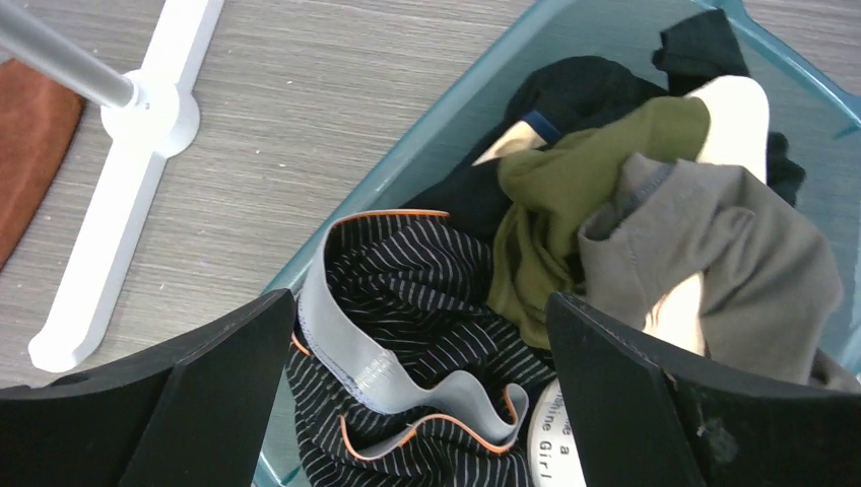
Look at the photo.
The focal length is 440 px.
- Would the gripper have to move left or right to meet the rust-brown cloth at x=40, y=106?
- left
- Looking down the gripper's axis, how far ahead of the tips is the rust-brown cloth?
- 20.8 centimetres
